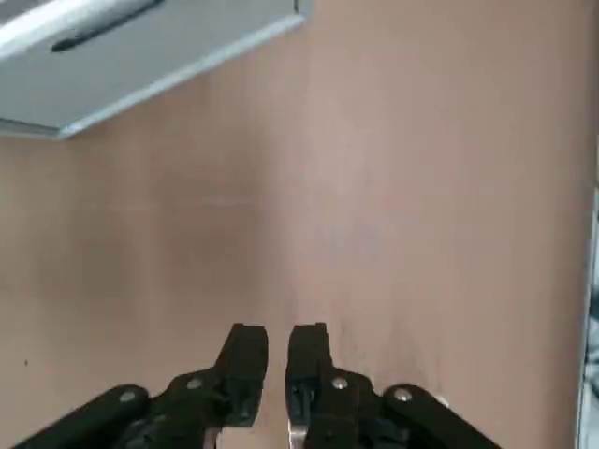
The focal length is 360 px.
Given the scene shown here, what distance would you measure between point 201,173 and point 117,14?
0.679 ft

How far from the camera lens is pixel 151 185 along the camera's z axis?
1.510ft

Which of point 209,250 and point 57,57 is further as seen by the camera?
point 209,250

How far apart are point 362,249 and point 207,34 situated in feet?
1.010

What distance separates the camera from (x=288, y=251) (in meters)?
0.477

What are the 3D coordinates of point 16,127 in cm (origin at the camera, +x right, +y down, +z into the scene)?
(-29.7, -10.5, 37.3)

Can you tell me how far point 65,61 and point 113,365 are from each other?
1.278 ft

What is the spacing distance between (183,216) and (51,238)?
17.7cm

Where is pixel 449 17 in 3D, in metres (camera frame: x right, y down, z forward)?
(0.178, -0.256, 0.434)

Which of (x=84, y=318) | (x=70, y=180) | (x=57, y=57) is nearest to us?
(x=57, y=57)

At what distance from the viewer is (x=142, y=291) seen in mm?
482

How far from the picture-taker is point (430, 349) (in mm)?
502

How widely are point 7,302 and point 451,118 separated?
632mm

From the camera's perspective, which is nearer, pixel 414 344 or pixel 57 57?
pixel 57 57

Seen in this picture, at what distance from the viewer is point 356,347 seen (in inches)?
19.67

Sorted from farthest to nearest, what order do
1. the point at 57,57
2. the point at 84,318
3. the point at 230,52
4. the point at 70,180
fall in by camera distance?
the point at 84,318 > the point at 70,180 > the point at 230,52 > the point at 57,57

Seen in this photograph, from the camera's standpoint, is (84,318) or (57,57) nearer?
(57,57)

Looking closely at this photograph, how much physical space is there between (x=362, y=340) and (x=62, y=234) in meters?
0.424

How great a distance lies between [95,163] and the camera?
0.455m

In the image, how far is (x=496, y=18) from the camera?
434 mm

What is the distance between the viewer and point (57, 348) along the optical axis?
49.4 centimetres

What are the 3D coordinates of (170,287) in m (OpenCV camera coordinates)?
(-0.175, 0.079, 0.482)

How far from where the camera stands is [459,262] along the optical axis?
0.483 metres
